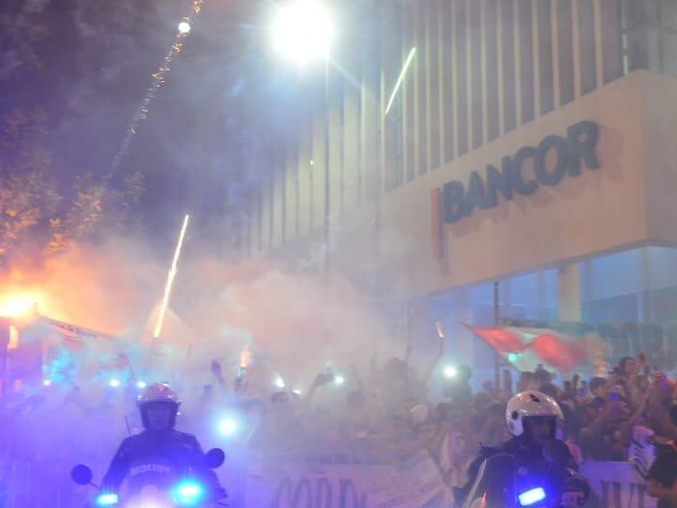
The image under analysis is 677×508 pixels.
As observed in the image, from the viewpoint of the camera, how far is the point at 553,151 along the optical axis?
20.2 meters

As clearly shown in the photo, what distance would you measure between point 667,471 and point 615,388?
3806 millimetres

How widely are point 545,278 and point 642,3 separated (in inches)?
315

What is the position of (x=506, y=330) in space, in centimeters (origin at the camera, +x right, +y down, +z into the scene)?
(280, 128, 1401)

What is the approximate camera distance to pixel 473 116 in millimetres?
24248

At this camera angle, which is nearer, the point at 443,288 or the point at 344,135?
the point at 443,288

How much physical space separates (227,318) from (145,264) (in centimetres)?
379

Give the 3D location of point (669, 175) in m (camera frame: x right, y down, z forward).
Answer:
(7.08, -1.68, 18.07)

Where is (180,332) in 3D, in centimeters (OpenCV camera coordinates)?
(-413, 207, 2215)

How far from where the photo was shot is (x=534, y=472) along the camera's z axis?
432 centimetres

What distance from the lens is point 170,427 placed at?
552 cm

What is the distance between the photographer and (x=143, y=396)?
216 inches

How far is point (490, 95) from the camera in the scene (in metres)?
23.6

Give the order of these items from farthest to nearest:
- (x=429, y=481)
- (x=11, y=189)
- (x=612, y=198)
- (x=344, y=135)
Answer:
(x=344, y=135), (x=11, y=189), (x=612, y=198), (x=429, y=481)

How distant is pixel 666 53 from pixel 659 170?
2902 millimetres

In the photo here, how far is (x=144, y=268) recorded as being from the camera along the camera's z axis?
29431 mm

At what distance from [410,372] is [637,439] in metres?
6.02

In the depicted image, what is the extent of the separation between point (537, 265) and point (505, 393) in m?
9.25

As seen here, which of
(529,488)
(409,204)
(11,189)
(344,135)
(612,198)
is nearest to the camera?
(529,488)

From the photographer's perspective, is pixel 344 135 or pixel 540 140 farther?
pixel 344 135

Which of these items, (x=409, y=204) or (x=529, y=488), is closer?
(x=529, y=488)

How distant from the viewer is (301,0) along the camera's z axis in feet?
88.3

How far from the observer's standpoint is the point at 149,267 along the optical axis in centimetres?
2985
